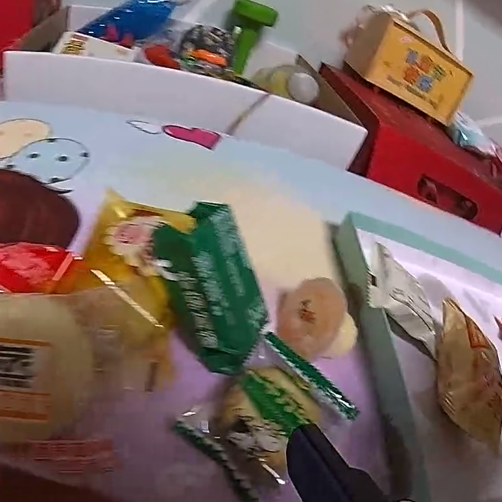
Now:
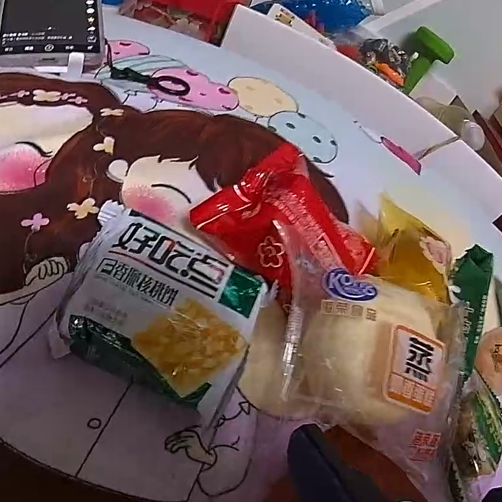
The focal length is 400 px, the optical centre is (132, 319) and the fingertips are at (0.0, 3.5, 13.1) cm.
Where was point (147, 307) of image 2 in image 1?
out of view
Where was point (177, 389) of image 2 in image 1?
out of view
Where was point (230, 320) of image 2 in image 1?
out of view
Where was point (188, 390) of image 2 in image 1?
out of view
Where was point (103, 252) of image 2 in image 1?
out of view
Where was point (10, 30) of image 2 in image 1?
out of view
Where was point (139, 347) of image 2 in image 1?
out of view
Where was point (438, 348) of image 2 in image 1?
[44, 347]
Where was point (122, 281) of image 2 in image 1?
out of view
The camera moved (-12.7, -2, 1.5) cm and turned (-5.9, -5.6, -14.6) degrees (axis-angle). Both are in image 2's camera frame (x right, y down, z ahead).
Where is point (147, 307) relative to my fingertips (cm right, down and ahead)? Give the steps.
Same point in image 1: out of view, so can't triangulate
Estimated depth ≈ 13.1 cm
Right of the camera = (x - centre x) × depth / focal length = (147 - 132) × 13.1 / 400 = 0.5 cm
Down from the camera = (y - centre y) × depth / focal length = (307 - 319) × 13.1 / 400 = -0.4 cm
Offset = (right, down, depth) - fingertips = (0.5, -0.4, 13.1) - (0.0, 3.5, 13.1) = (0.5, -3.9, 0.0) cm
Is that point where the fingertips would close? no
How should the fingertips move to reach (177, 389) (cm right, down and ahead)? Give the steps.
Same point in image 1: out of view, so can't triangulate
Estimated depth ≈ 12.6 cm
Right of the camera = (x - centre x) × depth / focal length = (177 - 132) × 12.6 / 400 = 1.4 cm
Down from the camera = (y - centre y) × depth / focal length = (389 - 319) × 12.6 / 400 = 2.2 cm
Offset = (right, down, depth) - fingertips = (1.4, 2.2, 12.6) - (0.0, 3.5, 13.1) = (1.4, -1.3, -0.5) cm
Is that point where the fingertips would close? maybe
